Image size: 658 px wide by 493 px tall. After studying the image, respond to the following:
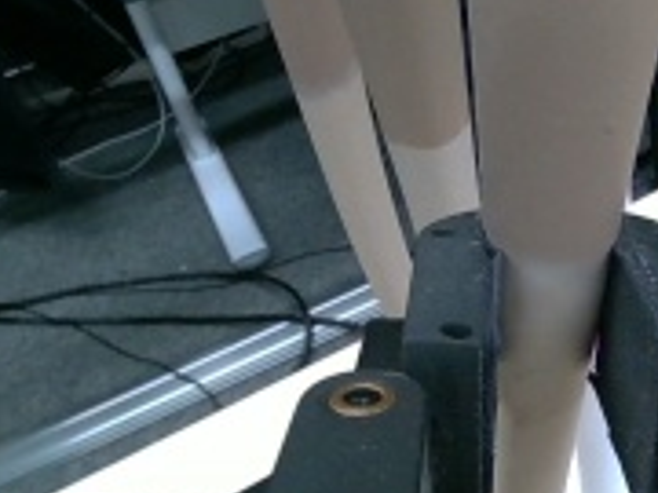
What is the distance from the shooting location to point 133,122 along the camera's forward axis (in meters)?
2.010

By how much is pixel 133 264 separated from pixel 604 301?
62.53 inches

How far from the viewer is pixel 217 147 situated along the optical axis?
1795 mm

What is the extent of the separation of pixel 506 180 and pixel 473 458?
0.032 m

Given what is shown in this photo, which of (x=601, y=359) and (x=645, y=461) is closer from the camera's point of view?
(x=645, y=461)

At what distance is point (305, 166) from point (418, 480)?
5.532 feet

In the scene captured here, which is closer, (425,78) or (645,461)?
(645,461)

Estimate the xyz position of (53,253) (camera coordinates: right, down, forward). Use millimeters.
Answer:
(-533, 18, 1720)

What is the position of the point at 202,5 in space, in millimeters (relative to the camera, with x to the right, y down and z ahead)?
(-232, -466, 1637)

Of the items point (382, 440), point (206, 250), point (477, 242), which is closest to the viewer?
point (382, 440)

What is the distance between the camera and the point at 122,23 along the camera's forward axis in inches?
73.29

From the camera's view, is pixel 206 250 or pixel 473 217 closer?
pixel 473 217

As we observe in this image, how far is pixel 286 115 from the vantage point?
1900 mm

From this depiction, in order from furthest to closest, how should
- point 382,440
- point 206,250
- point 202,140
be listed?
point 202,140 → point 206,250 → point 382,440

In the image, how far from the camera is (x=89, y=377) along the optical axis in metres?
1.447

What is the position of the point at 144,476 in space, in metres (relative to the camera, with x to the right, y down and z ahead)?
(-0.100, 0.129, 0.468)

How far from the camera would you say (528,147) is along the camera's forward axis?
3.34 inches

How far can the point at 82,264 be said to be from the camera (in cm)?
167.4

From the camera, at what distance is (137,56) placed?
2027 millimetres

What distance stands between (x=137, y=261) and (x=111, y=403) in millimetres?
341

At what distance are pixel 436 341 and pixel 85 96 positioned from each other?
2.142m

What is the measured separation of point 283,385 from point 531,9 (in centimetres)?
43.5

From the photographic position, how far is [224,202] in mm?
1653
